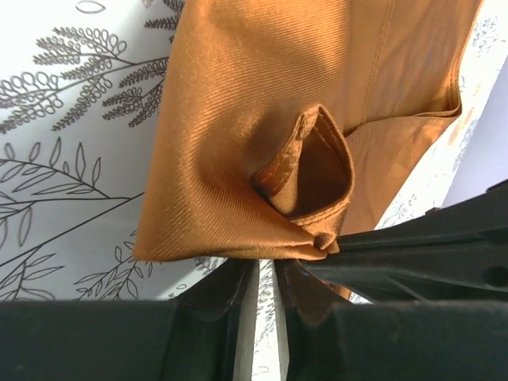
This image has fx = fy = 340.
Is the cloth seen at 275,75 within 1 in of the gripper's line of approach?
no
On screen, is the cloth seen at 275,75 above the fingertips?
Yes.
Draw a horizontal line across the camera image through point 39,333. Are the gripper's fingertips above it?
Yes.
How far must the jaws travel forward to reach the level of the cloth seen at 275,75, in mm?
I'd say 21 mm.
